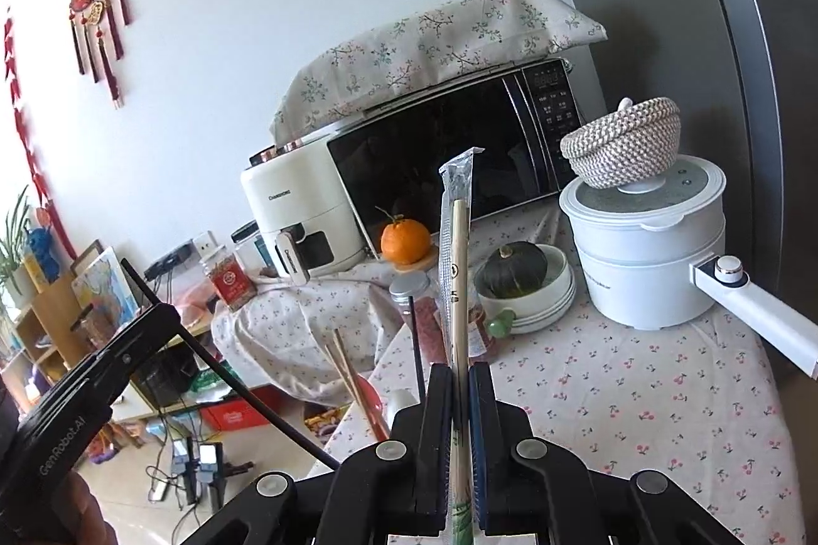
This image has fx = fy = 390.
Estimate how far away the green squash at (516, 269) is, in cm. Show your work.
Real size ≈ 10.2 cm
Edge pixels: (493, 295), (538, 246)
Apparent size = √((538 − 493)² + (295 − 246)²) = 67 px
Distance from the camera = focal length × real size / apparent size = 390 × 10.2 / 67 = 59.4 cm
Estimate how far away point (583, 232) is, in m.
0.473
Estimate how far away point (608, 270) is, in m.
0.471
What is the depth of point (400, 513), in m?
0.066
